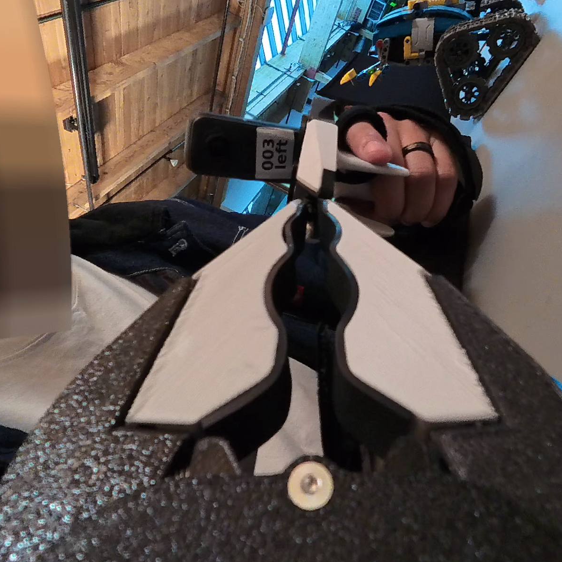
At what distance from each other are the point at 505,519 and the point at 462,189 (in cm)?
23.6

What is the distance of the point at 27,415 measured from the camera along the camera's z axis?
0.977ft

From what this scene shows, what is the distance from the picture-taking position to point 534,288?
171 millimetres

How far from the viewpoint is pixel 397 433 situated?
0.068 meters

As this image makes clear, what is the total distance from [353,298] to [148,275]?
13.82 inches

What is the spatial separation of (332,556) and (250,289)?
5.6 cm

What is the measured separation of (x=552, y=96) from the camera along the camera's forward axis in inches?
9.69

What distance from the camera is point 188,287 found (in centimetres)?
9.5

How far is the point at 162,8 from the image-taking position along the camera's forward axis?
3.924 metres

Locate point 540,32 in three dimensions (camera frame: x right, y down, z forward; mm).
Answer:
(263, -252, 338)

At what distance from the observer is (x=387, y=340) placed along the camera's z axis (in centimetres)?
7.8

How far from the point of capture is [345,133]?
227 mm

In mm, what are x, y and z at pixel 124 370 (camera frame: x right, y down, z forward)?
(-29, 16, 77)

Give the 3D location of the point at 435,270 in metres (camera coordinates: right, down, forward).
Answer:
(0.109, -0.009, 0.256)

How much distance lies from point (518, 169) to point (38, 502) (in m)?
0.293

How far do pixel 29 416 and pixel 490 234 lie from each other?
34.2 cm

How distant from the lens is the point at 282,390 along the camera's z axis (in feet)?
0.253
